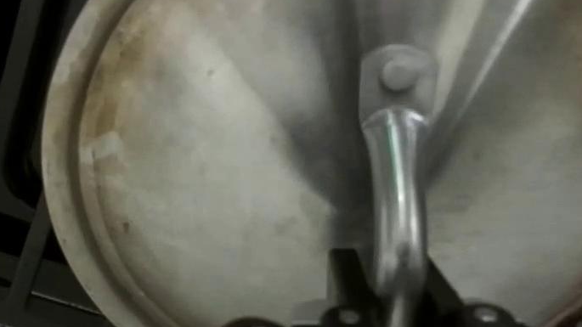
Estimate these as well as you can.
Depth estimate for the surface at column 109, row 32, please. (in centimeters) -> 16.3cm
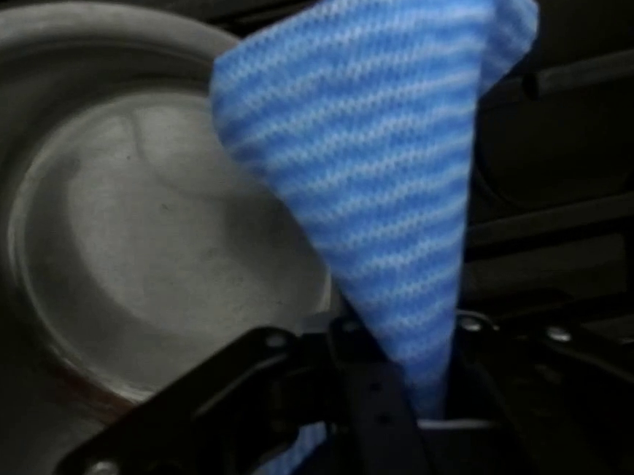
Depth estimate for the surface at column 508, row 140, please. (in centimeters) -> 22.7cm
